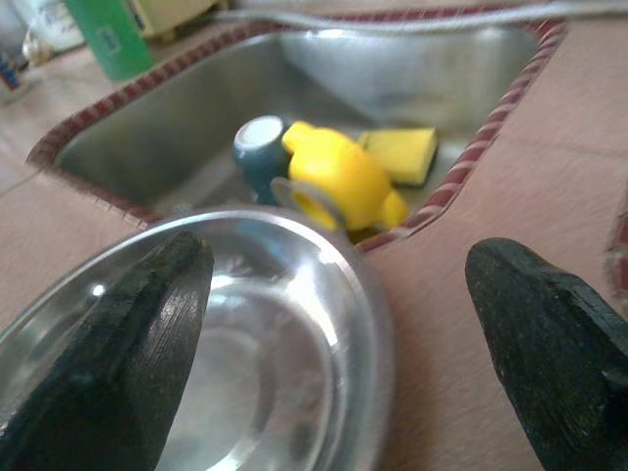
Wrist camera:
(1) Work out how far the yellow sponge located at x=397, y=153 is from the camera's viewpoint. Give it in centimetres. Write numbers in words.
Solution: Forty-four centimetres.
(2) the point at x=150, y=371 further than 4 centimetres from cam
Solution: Yes.
(3) What's the z-distance of the point at x=33, y=139 from the camera in centimetres? Write numbers in words.
Solution: Forty centimetres.
